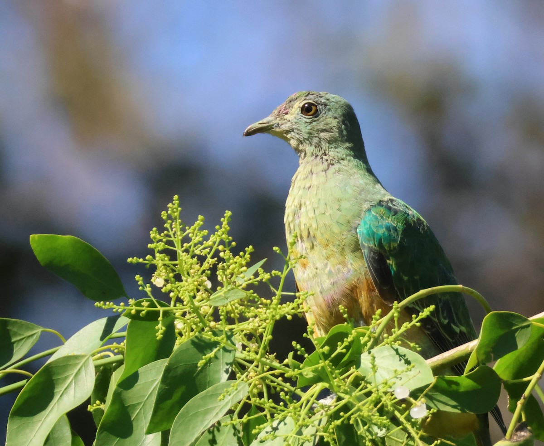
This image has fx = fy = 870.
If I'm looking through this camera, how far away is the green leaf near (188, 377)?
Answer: About 39.8 cm
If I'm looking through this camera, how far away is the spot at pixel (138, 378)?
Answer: About 40.2 cm
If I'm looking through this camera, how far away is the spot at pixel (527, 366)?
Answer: About 41.8 cm
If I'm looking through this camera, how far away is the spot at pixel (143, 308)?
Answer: About 39.6 cm
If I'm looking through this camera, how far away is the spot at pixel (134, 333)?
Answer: About 40.6 cm
